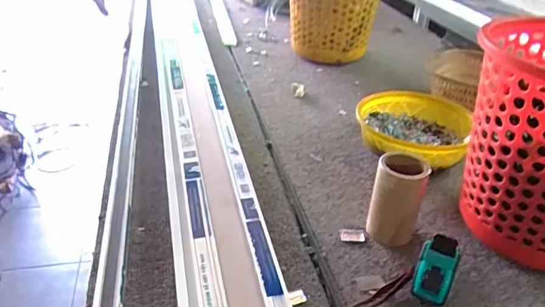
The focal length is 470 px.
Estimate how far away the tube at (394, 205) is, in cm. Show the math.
Edge pixels: (410, 154), (384, 246)
True span ~ 11.6 cm
Span in pixels = sqrt((410 - 384)**2 + (246 - 154)**2) = 96 px
Distance = focal length * true span / span in pixels = 470 * 11.6 / 96 = 56.8 cm
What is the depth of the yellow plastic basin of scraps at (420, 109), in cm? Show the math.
Edge pixels: (355, 111), (468, 142)
True span ~ 19.0 cm
Span in pixels = sqrt((468 - 355)**2 + (142 - 111)**2) = 117 px
Distance = focal length * true span / span in pixels = 470 * 19.0 / 117 = 76.3 cm
